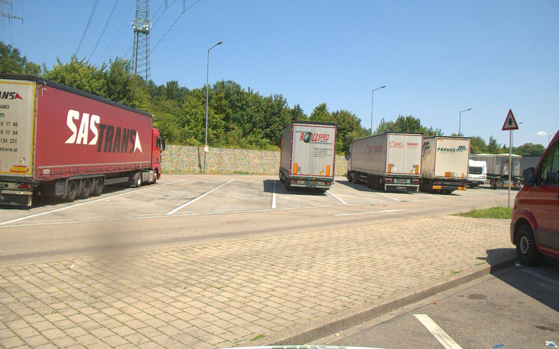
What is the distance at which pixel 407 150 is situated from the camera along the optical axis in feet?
105

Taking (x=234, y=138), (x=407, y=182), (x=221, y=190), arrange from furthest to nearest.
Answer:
(x=234, y=138) → (x=407, y=182) → (x=221, y=190)

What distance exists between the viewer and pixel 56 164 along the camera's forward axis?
1604 cm

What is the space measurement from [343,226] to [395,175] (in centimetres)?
2164

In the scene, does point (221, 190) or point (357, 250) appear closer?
point (357, 250)

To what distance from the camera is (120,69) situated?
44709 millimetres

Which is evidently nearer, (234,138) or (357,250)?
(357,250)

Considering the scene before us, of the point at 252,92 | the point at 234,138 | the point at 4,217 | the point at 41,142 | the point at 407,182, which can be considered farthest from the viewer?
the point at 252,92

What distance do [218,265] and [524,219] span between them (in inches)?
220

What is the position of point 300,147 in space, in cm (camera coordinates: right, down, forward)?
(96, -130, 2661)

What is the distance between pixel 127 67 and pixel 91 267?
4403cm

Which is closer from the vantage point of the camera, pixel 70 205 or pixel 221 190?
pixel 70 205

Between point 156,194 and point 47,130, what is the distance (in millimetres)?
7857

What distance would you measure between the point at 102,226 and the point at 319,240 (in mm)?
5895

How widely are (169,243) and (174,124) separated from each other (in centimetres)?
4058

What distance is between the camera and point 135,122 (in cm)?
2465

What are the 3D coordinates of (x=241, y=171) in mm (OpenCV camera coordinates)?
(-4691, 3, 51408)

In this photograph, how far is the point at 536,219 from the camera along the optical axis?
7863mm

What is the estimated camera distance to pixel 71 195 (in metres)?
17.6

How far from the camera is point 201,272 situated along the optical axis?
6354 mm

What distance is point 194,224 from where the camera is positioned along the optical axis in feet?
42.0

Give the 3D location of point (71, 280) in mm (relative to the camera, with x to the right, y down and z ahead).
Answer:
(-2552, 1251, 5653)

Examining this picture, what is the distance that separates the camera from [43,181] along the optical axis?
50.6ft
